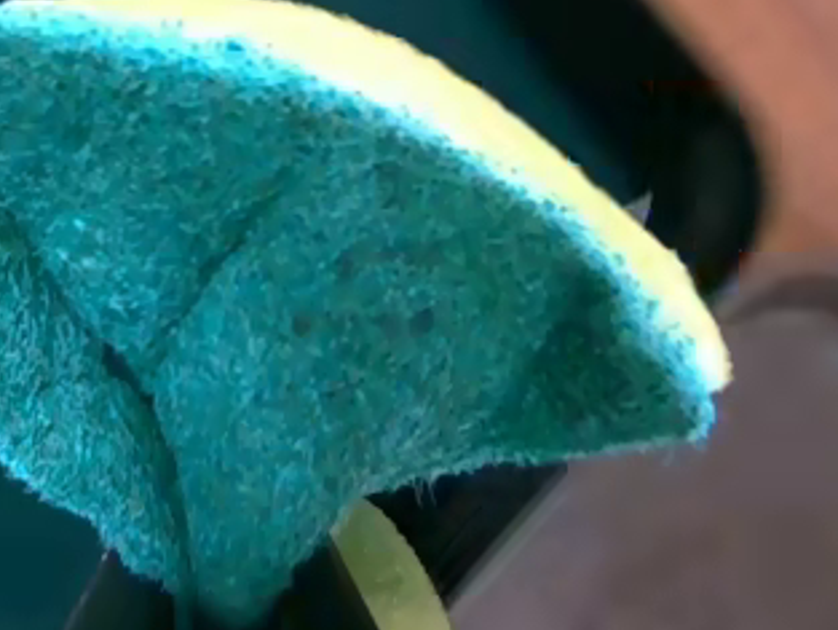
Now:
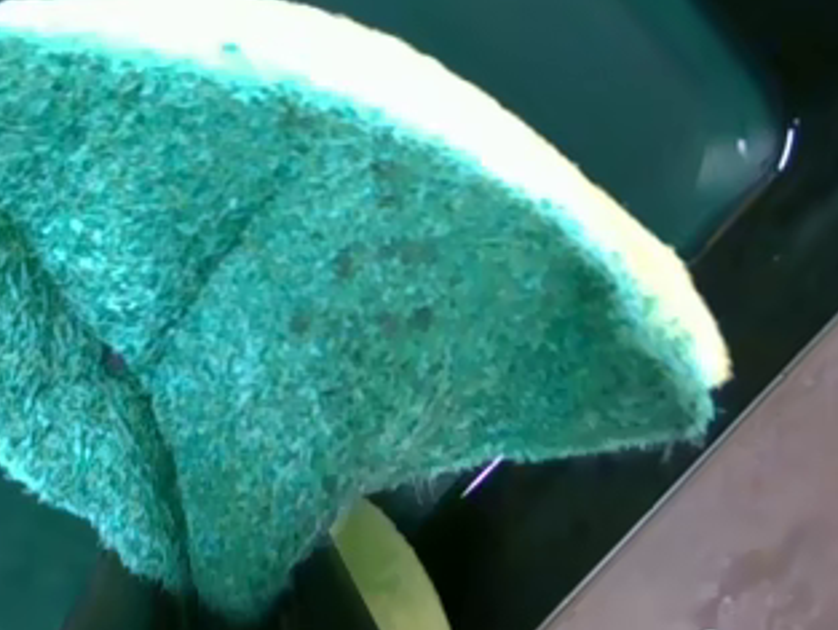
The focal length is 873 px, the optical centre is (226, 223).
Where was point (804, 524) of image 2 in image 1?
[679, 537]
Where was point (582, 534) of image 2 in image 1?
[474, 544]
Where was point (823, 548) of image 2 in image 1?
[696, 558]
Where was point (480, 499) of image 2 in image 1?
hidden
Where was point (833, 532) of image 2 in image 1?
[705, 543]
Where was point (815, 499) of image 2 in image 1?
[688, 515]
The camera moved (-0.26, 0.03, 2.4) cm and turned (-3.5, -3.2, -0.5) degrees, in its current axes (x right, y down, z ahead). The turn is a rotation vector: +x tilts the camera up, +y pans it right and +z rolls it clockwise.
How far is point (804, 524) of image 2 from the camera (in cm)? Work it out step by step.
In image 1: (679, 537)
Lens distortion: too large to triangulate
Depth by eye: about 19.1 cm
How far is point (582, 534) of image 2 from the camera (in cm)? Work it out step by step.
In image 1: (474, 544)
Lens distortion: small
With the camera's turn undone = (474, 544) rotated by (3.5, 3.2, 0.5) degrees = (519, 492)
Disparity in x = 519 - 582 = -63 px
Pixels from centre = 519 - 226 = 293 px
Depth = (focal length * move right - pixels from centre * move ahead) / disparity = (873 * (-0.26) - 293 * 2.4) / (-63) = (-226.98 - 703.2) / (-63) = -930.18 / (-63) = 14.8 cm
